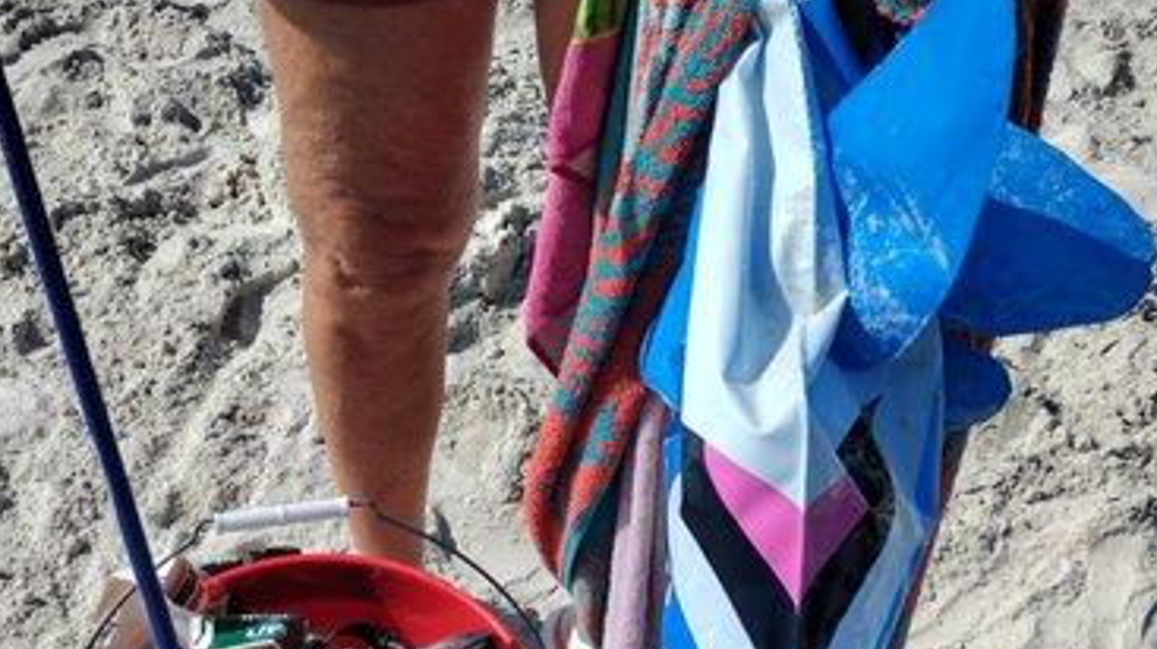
Q: From the viewpoint of this shot, is the blue plastic object @ (1048, 247) under 60 centimeters away? Reply YES or NO.
A: NO
Q: From the viewpoint of this shot, is the bucket handle under 90 centimeters away? Reply YES or NO.
A: NO
Q: From the viewpoint of this shot, is pixel (1045, 430) under 400 centimeters away? Reply YES or NO.
A: YES
Q: From the viewpoint of this shot, is pixel (714, 285) under 200 centimeters away? Reply YES or NO.
A: YES
Q: From the viewpoint of this shot, is pixel (36, 556) under 430 centimeters away? Reply YES or NO.
A: YES
Q: From the viewpoint of this shot, is pixel (732, 86) under 70 centimeters away? Reply YES or NO.
A: NO
